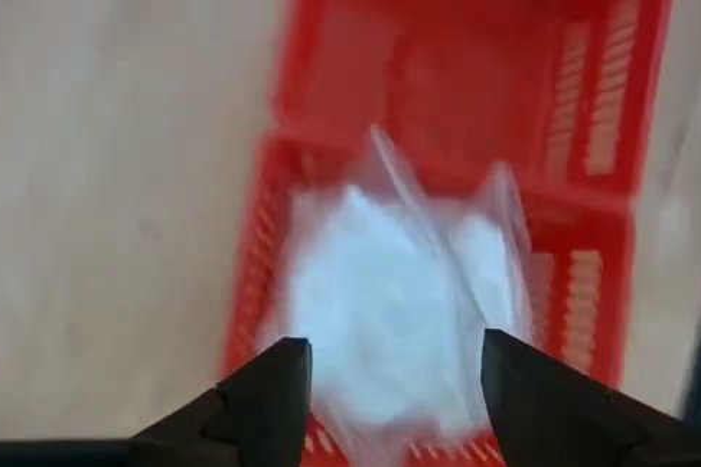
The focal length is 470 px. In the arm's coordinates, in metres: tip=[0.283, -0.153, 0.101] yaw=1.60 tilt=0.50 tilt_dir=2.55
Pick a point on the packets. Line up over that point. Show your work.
Packets: pixel (390, 301)
Where the gripper would land: (340, 329)
Error right in the picture: about 0.017 m
Error up in the picture: about 0.009 m
Picture right, in the arm's axes = (cos(yaw), sin(yaw)) = (cos(1.60), sin(1.60)) = (-0.029, 1.000)
Picture up, in the arm's axes = (-sin(yaw), cos(yaw)) = (-1.000, -0.029)
Move = error right * picture right + error up * picture up = 0.017 * (-0.029, 1.000) + 0.009 * (-1.000, -0.029) = (-0.009, 0.017) m
Target = tip + move = (0.283, -0.153) + (-0.009, 0.017) = (0.274, -0.136) m
Distance to move = sqrt((-0.009)^2 + 0.017^2) = 0.019 m
Already lined up (within 0.02 m)? 0.019 < 0.02, so yes
